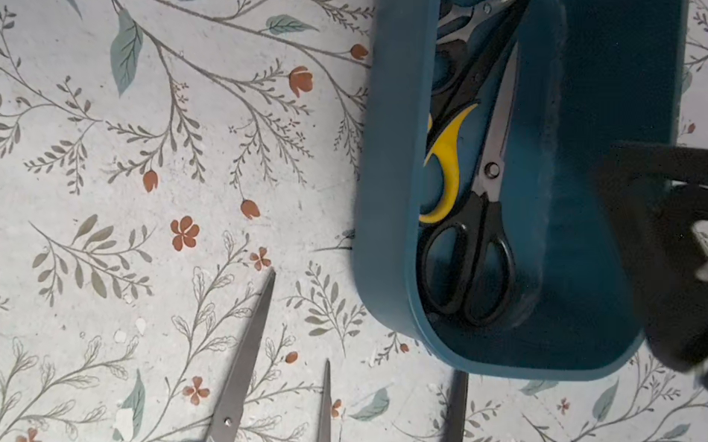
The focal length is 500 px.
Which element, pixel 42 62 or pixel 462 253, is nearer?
pixel 42 62

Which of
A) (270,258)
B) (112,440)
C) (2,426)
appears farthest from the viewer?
(270,258)

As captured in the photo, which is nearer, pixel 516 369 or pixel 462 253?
pixel 516 369

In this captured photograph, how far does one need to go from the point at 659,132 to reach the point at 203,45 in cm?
25.0

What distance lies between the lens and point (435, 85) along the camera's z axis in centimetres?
31.6

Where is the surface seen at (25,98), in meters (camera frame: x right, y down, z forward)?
(-0.148, -0.054, 0.202)

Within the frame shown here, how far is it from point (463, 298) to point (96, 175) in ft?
0.711

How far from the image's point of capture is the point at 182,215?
23.8 cm

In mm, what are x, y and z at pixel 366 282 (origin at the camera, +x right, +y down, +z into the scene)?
(4, 31, 275)

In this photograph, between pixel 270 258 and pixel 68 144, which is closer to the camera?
pixel 68 144

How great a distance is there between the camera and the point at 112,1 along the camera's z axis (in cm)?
22.4

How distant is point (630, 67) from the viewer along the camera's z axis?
34.6 cm

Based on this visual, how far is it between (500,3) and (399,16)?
95 mm

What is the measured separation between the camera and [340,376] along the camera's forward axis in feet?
0.923

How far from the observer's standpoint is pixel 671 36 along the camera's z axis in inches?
13.19

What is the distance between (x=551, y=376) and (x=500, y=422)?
0.242 feet

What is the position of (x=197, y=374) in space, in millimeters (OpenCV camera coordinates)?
(-79, 73, 239)

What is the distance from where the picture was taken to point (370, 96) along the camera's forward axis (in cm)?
28.8

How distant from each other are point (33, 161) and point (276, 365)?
15.5 centimetres

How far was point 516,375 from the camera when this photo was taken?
26.5cm

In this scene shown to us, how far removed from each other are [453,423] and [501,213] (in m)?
0.121

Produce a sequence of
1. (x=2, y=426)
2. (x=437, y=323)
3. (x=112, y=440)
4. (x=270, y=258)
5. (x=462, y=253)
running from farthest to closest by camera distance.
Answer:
(x=462, y=253)
(x=437, y=323)
(x=270, y=258)
(x=112, y=440)
(x=2, y=426)

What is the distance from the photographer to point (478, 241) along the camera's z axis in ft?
1.077
